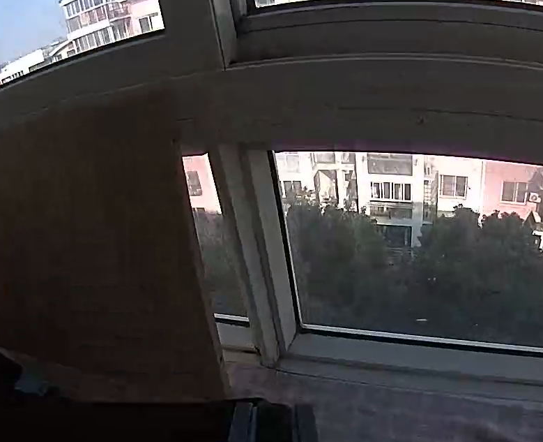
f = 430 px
the spot at pixel column 199, row 319 depth from viewpoint: 46.5 centimetres.
true distance the spot at pixel column 166, row 96 to the spot at pixel column 199, row 319: 24.1 centimetres.
spatial distance the spot at pixel column 246, row 149 to the spot at pixel column 134, row 389: 39.7 centimetres.
